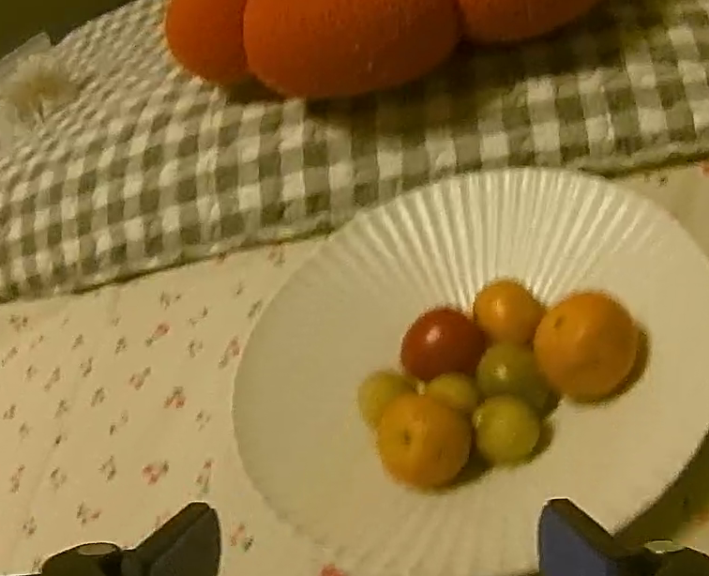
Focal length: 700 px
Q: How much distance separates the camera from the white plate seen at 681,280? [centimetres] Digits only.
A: 26.1
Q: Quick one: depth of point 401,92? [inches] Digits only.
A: 16.4
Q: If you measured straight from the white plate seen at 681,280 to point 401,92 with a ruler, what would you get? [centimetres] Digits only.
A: 21.9
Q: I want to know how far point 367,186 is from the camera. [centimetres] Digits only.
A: 40.4
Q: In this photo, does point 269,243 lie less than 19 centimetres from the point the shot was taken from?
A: No.
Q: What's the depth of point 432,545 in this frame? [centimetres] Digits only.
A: 22.8
